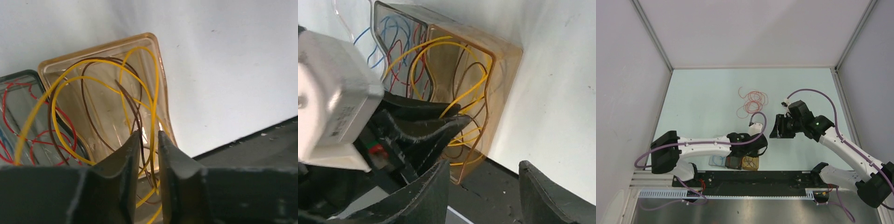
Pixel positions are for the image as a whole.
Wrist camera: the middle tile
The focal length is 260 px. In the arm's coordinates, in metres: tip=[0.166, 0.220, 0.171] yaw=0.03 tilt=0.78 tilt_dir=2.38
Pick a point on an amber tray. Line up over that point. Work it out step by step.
Amber tray: pixel (506, 65)
Going straight down, the gripper lands at: (572, 105)
Gap right in the image: about -0.062 m
Gap up in the image: about 0.040 m
Image right, in the arm's axes = (cos(yaw), sin(yaw)) = (cos(0.03), sin(0.03)) = (1.000, 0.030)
Image up, in the arm's axes = (-sin(yaw), cos(yaw)) = (-0.030, 1.000)
Move = gap right * image right + gap up * image up = -0.062 * (1.000, 0.030) + 0.040 * (-0.030, 1.000) = (-0.063, 0.038) m
Target = tip + move = (0.166, 0.220) + (-0.063, 0.038) = (0.103, 0.258) m
Length of the move = sqrt((-0.063)^2 + 0.038^2) = 0.074 m
Lined up before moving (within 0.02 m)? 0.074 >= 0.02, so no
